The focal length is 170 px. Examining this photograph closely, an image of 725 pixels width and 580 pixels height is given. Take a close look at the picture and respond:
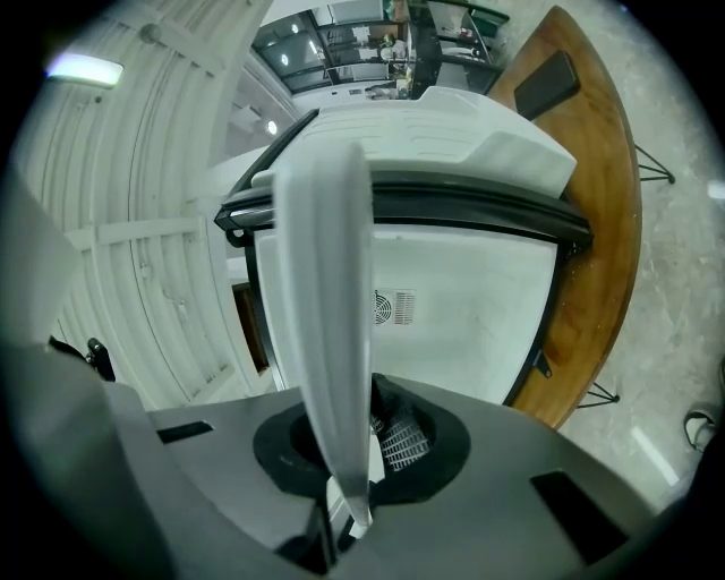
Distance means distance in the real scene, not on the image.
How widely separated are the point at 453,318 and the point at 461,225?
0.311m

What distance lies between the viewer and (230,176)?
3.266ft

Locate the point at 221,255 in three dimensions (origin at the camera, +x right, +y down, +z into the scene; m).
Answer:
(-1.381, -0.329, 1.357)

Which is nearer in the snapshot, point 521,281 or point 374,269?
point 521,281

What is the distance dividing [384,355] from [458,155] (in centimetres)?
46.9

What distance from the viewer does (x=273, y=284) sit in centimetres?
24.1

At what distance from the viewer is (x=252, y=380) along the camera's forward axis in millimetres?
1734

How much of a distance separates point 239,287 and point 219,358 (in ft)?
2.840

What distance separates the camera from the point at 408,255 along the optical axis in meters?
0.393

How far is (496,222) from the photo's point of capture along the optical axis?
0.465ft

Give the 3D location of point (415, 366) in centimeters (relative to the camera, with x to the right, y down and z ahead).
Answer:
(14.9, 22.7, 46.7)

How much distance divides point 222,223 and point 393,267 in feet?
1.121

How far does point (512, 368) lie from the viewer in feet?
0.732

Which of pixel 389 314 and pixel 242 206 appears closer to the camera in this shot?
pixel 242 206

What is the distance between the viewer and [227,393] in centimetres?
145.0

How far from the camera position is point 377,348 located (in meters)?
0.466

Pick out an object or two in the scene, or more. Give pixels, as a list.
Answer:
- shelf (324, 295)

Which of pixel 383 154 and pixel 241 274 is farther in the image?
pixel 241 274
